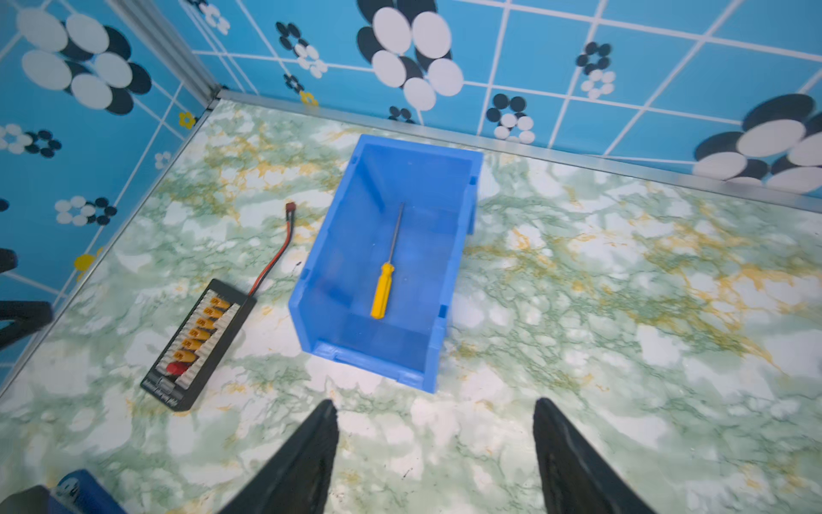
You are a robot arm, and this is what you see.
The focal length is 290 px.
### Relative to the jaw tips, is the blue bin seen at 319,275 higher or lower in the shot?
higher

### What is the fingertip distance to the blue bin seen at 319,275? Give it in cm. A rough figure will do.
23

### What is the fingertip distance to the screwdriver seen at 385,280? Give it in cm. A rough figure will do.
29

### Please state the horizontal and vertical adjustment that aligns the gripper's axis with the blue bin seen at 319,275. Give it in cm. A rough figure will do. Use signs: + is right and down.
-10, 7

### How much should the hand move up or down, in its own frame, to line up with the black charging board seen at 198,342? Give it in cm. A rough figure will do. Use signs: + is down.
18

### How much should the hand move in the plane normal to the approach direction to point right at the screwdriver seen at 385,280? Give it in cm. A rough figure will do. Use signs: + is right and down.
-4, 11

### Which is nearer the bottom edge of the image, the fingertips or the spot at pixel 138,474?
the spot at pixel 138,474

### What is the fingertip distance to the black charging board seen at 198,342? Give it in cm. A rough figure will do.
40

